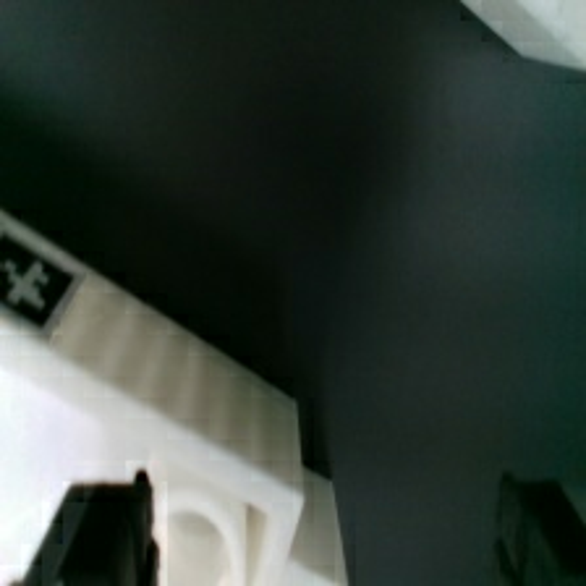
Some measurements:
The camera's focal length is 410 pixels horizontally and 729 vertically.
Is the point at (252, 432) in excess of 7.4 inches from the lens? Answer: No
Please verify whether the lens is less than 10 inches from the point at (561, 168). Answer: Yes
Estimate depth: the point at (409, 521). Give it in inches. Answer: 6.5 inches
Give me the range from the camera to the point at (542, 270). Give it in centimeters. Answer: 14.7 centimeters
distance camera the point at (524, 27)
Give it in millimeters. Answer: 124 millimeters
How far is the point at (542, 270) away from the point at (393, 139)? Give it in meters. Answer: 0.062 meters
